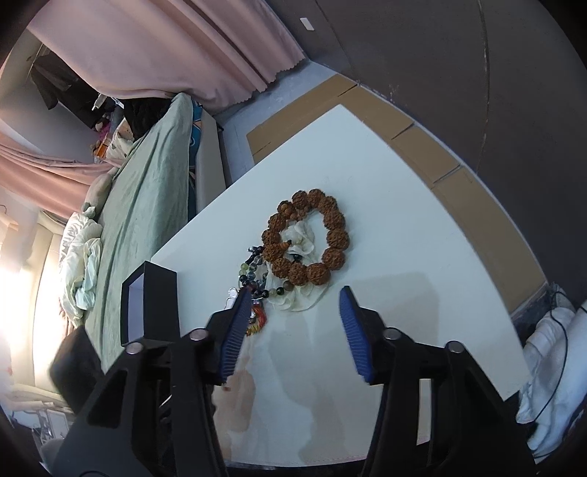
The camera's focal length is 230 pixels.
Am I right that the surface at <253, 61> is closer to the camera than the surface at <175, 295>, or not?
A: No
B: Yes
A: No

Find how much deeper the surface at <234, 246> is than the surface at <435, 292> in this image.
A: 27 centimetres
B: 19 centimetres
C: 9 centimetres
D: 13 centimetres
D: 13 centimetres

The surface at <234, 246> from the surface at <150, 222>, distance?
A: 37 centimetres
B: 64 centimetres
A: 37 centimetres

